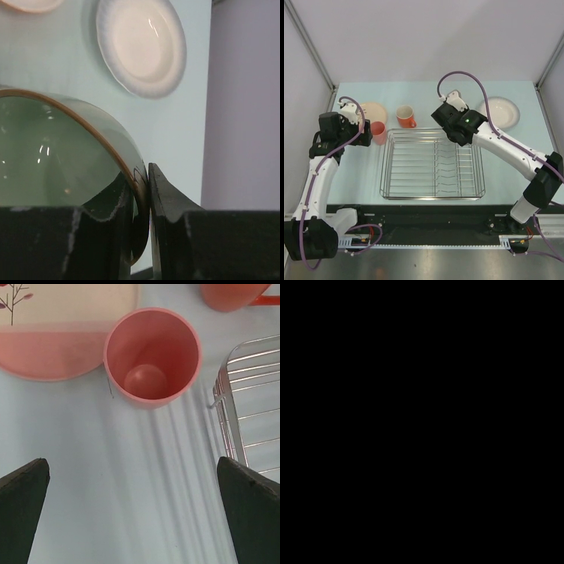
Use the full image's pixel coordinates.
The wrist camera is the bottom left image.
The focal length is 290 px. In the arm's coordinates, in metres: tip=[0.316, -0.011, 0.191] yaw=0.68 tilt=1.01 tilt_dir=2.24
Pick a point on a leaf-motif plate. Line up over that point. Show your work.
Leaf-motif plate: at (46, 308)
Going straight down, the gripper lands at: (134, 466)
Gap right in the image ≈ -0.100 m
Gap up in the image ≈ 0.182 m
Image right, in the arm's axes = (cos(yaw), sin(yaw)) = (cos(0.68), sin(0.68)) = (0.778, 0.629)
Image up, in the arm's axes = (-sin(yaw), cos(yaw)) = (-0.629, 0.778)
Move = gap right × image right + gap up × image up = -0.100 × (0.778, 0.629) + 0.182 × (-0.629, 0.778) = (-0.192, 0.079) m
Target = tip + move = (0.316, -0.011) + (-0.192, 0.079) = (0.124, 0.068) m
Distance to move = √((-0.192)² + 0.079²) = 0.208 m
Already lined up (within 0.02 m)? 0.208 ≥ 0.02, so no
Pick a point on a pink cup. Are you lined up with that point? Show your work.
Pink cup: at (152, 357)
Going straight down, the gripper lands at: (134, 466)
Gap right in the image ≈ 0.021 m
Gap up in the image ≈ 0.117 m
Image right, in the arm's axes = (cos(yaw), sin(yaw)) = (cos(0.68), sin(0.68)) = (0.778, 0.629)
Image up, in the arm's axes = (-sin(yaw), cos(yaw)) = (-0.629, 0.778)
Move = gap right × image right + gap up × image up = 0.021 × (0.778, 0.629) + 0.117 × (-0.629, 0.778) = (-0.057, 0.104) m
Target = tip + move = (0.316, -0.011) + (-0.057, 0.104) = (0.259, 0.093) m
Distance to move = √((-0.057)² + 0.104²) = 0.119 m
Lined up (within 0.02 m)? 0.119 ≥ 0.02, so no
